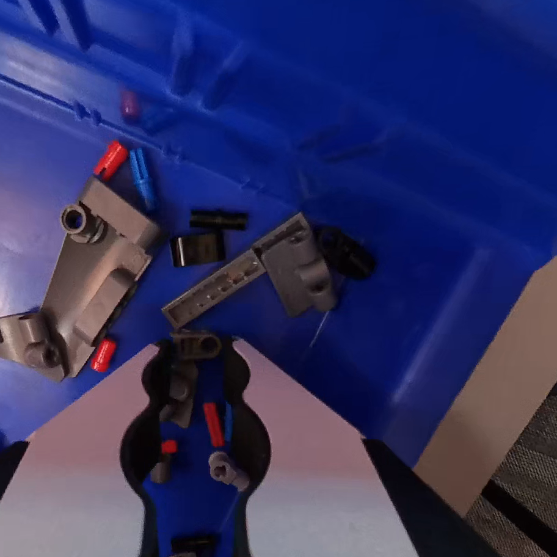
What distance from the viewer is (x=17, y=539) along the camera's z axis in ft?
0.202

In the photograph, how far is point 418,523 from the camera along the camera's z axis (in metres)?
0.075

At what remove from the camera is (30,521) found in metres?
0.065

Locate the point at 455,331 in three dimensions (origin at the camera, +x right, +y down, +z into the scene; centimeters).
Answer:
(3.8, 1.3, 11.6)

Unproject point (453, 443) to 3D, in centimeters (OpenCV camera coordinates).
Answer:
(6.3, 6.3, 18.4)

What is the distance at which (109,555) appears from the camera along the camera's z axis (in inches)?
2.41

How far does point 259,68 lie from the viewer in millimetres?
75

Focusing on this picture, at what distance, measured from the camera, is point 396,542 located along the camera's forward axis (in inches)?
2.77

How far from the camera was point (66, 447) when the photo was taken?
82 mm

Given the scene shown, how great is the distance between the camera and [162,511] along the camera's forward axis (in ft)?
0.518

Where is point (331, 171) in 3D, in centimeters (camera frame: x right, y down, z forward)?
(0.9, -1.9, 10.7)

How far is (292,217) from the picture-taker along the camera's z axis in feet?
0.494
